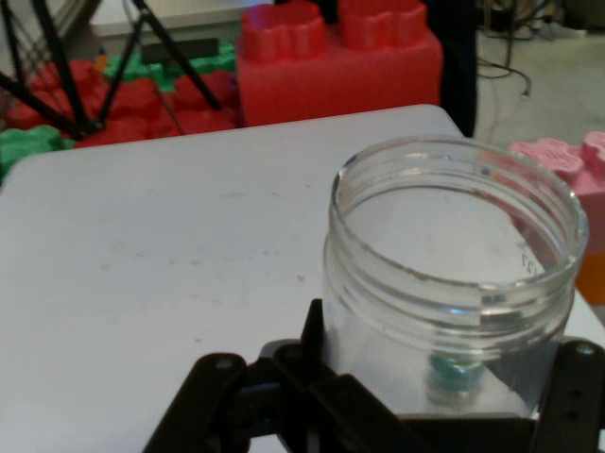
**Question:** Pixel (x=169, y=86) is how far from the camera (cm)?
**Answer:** 109.9

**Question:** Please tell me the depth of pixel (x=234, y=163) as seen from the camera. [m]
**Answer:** 0.722

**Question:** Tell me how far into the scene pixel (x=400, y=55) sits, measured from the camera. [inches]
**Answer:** 31.8

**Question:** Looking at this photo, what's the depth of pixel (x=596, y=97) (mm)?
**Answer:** 1880

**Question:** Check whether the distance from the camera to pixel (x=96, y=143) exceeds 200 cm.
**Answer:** No.

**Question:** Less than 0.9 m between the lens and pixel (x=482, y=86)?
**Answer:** No.

